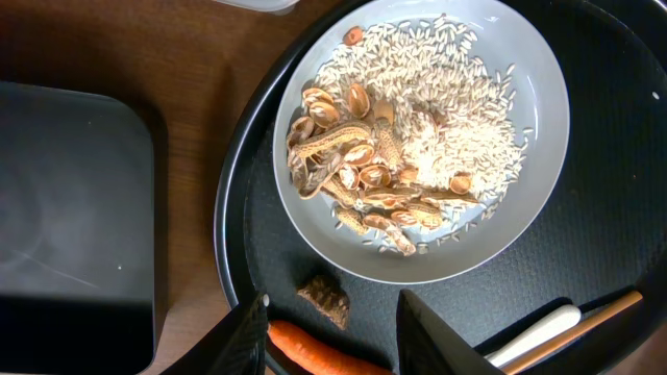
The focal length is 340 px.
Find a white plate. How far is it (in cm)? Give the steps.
Position in the image: (511, 43)
Opposite edges: (273, 141), (566, 141)
Apparent size = 566 − 273 = 293 px
Physical size ≈ 18.5 cm
Distance = focal length × physical size ÷ apparent size = 340 × 18.5 ÷ 293 = 21.5 cm
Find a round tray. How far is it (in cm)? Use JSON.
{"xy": [589, 251], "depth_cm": 26.8}
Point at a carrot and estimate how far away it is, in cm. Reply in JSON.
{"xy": [331, 358], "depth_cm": 26.5}
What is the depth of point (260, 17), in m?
0.20
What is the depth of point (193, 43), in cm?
19.9
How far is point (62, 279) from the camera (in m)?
0.24
